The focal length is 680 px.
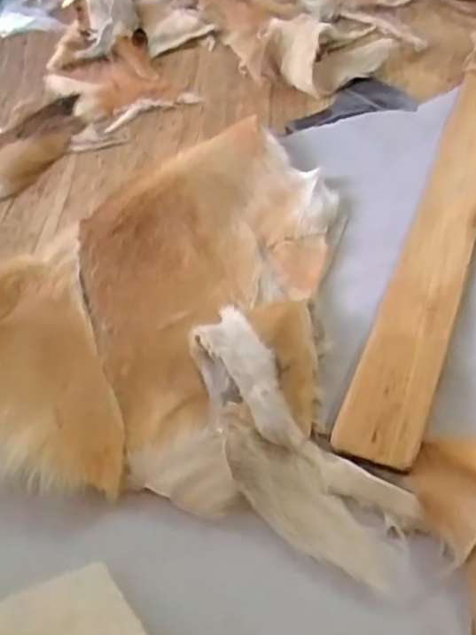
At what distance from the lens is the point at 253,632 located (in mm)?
388

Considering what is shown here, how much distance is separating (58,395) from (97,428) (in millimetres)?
39

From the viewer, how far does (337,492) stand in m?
0.426

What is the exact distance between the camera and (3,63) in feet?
2.469

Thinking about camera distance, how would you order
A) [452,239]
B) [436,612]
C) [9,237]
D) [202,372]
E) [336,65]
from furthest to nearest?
[336,65] > [9,237] > [452,239] > [202,372] > [436,612]

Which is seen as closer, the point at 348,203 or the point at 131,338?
the point at 131,338

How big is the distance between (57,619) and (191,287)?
0.793 feet

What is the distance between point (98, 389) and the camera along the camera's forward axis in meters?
0.460

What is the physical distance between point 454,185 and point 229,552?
346mm

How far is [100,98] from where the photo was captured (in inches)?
27.89

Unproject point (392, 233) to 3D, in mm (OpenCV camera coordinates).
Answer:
(127, -69, 560)

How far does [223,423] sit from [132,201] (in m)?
0.210

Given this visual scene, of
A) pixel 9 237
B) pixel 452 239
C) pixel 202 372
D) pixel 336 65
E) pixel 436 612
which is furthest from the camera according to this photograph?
pixel 336 65

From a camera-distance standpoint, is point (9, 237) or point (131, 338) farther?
point (9, 237)

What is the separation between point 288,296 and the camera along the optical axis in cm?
51.1

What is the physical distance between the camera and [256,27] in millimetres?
738

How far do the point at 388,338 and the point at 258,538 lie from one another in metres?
0.163

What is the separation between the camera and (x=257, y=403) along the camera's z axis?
0.441 metres

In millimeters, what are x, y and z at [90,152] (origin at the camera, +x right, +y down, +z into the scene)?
(-145, -162, 657)

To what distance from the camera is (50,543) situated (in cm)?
40.8

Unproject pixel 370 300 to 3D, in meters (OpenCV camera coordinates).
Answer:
(0.100, -0.013, 0.520)

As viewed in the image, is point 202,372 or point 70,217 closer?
point 202,372

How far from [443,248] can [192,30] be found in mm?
413
